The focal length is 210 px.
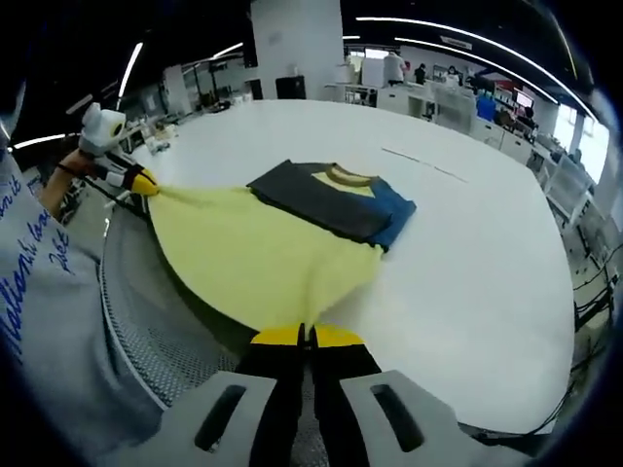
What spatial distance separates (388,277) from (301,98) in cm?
288.3

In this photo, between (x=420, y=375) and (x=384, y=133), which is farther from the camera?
(x=384, y=133)

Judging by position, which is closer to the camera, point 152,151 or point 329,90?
point 152,151

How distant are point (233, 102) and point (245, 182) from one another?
4.708 feet

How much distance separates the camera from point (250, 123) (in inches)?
35.66

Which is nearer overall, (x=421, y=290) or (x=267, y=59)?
(x=421, y=290)

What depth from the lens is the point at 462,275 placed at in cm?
26.3

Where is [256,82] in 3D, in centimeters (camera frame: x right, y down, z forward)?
(-89.9, -260.6, 276.3)

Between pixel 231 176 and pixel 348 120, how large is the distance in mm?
611

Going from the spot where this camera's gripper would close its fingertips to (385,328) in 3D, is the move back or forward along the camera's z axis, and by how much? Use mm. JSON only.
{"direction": "forward", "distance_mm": 102}

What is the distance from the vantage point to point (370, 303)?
25.7 centimetres

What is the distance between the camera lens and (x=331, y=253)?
0.264 m

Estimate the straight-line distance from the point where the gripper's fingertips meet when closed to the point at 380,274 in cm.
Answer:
18.3

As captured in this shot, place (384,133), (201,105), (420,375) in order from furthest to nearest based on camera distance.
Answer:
(201,105) > (384,133) > (420,375)

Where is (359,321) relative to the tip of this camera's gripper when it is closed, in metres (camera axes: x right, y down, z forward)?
(0.054, 0.057, 0.113)

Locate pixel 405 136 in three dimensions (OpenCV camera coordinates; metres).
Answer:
(0.375, -0.376, 0.673)

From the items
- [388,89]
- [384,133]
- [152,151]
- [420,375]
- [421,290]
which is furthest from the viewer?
[388,89]

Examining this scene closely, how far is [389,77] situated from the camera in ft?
6.398

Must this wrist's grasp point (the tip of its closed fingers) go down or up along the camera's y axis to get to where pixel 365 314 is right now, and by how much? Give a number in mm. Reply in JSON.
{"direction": "down", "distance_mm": 51}

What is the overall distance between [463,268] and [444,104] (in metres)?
1.872

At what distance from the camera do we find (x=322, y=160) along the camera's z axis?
542mm

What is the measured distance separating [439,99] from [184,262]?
213.0 centimetres

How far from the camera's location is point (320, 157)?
0.557m

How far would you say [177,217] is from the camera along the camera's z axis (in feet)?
0.816

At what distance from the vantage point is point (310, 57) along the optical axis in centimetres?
209.1

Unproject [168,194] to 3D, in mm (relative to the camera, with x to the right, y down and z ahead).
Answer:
(-231, -65, 279)

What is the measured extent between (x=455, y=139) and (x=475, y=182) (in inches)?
15.92
